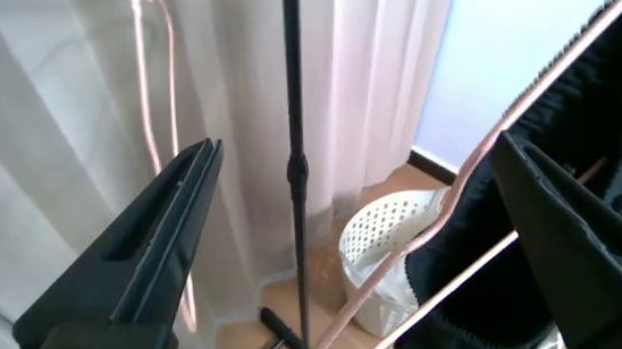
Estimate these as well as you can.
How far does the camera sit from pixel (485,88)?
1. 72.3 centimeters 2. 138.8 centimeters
2

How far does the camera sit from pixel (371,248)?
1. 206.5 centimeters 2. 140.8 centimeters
2

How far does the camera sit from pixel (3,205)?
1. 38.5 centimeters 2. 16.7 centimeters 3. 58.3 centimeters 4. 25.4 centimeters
3

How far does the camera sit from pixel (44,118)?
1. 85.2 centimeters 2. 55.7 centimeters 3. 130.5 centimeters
2

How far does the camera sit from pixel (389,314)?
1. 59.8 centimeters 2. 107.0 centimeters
2

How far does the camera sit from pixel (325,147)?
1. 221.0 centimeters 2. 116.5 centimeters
2

